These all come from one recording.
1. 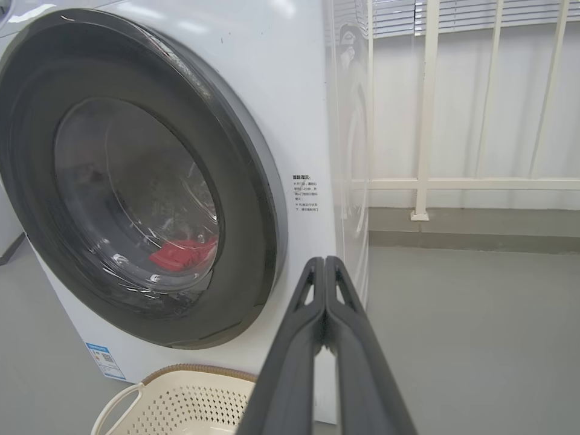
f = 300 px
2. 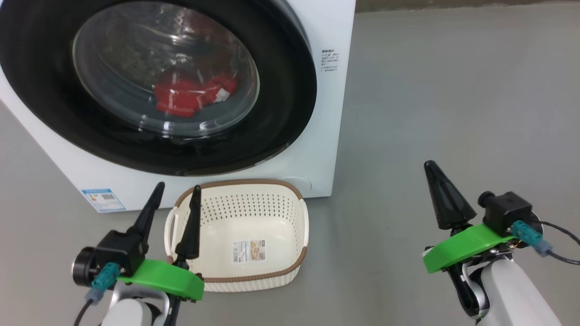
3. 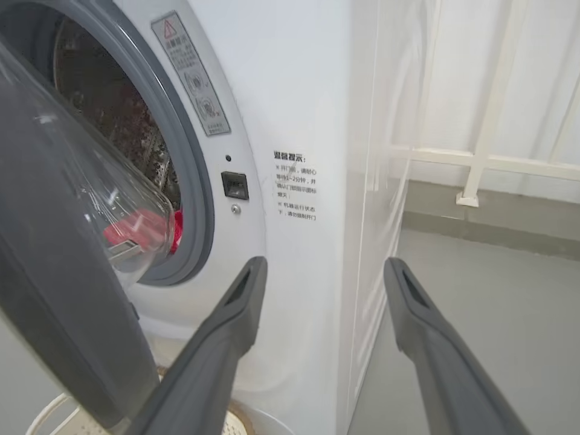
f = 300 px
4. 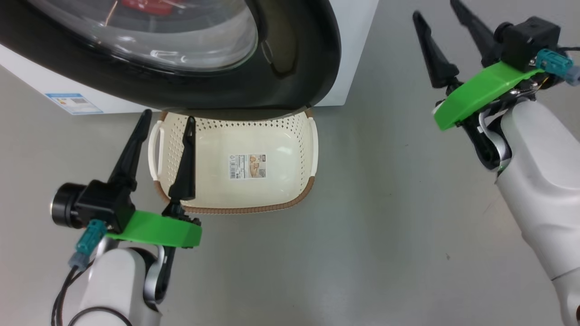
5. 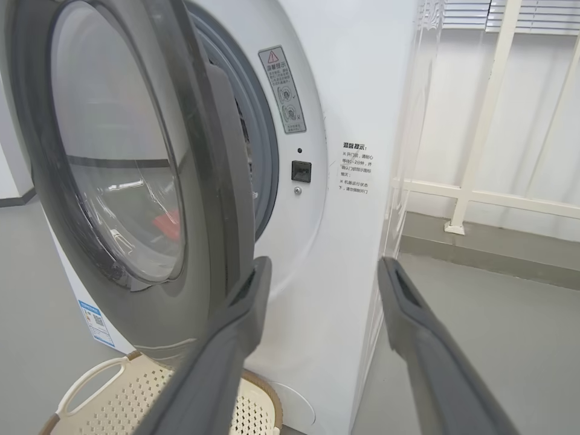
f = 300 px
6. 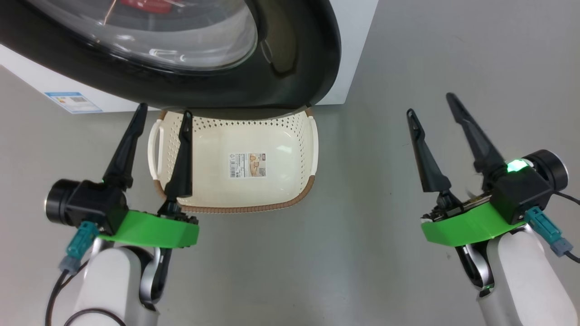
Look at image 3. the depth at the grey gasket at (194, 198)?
26.7 cm
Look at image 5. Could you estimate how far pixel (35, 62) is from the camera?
37.2 cm
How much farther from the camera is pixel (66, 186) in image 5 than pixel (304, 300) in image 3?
20.1 cm
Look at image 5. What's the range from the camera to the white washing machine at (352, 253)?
30.5 cm
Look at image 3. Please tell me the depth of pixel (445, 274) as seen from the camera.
78.1 cm
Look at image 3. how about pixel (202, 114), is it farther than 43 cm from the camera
no
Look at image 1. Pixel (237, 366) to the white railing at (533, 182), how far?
113.9 cm
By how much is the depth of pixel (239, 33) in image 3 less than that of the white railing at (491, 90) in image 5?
64.3 cm
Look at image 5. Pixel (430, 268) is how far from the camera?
97.6 cm
